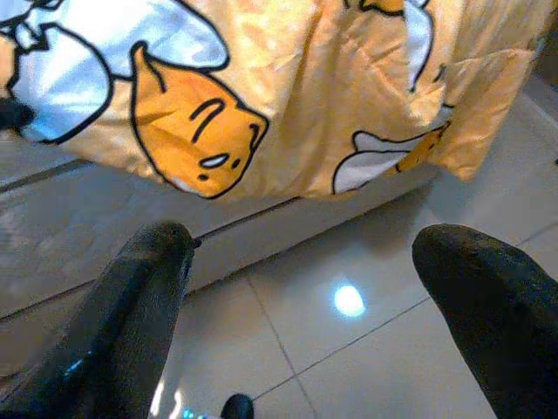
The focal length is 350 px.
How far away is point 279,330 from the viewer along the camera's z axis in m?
0.78

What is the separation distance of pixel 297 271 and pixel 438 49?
0.56 meters

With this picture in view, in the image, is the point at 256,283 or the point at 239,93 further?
the point at 256,283

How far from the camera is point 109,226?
44.0cm

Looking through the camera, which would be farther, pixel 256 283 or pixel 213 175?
pixel 256 283

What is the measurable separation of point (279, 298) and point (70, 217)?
0.52m

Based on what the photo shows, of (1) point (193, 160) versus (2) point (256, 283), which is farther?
(2) point (256, 283)

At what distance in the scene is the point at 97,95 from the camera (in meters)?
0.32

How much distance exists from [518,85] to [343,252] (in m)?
0.49

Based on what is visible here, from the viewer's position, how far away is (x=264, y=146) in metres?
0.38

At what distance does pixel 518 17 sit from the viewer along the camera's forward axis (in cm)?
50.3

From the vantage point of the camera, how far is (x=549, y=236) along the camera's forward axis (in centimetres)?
93.0

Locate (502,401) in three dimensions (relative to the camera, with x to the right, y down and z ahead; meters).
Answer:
(0.046, 0.039, 0.072)

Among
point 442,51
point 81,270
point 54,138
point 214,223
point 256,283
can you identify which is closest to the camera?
point 54,138

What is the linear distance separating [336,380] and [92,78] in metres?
0.70

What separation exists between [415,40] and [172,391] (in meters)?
0.74

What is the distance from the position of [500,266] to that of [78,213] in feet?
1.40

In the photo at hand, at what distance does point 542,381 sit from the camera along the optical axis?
6.2 centimetres

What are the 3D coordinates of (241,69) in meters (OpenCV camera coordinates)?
(-0.035, -0.136, 0.346)

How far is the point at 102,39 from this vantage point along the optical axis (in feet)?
1.05

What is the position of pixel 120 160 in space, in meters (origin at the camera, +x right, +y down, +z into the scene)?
(-0.151, -0.047, 0.341)

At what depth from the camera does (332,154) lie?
1.612ft

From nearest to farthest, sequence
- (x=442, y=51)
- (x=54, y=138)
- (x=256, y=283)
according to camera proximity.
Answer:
(x=54, y=138) → (x=442, y=51) → (x=256, y=283)
